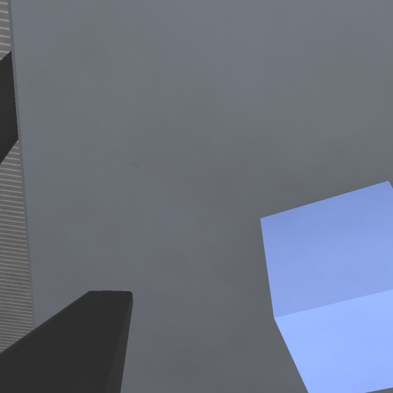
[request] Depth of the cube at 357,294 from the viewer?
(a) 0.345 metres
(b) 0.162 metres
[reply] (b)
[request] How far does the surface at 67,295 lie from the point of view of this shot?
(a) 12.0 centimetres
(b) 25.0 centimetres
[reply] (b)
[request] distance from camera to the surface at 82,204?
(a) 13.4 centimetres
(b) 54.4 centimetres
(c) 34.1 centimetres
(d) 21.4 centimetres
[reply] (d)
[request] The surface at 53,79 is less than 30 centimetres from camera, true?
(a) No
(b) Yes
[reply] (b)
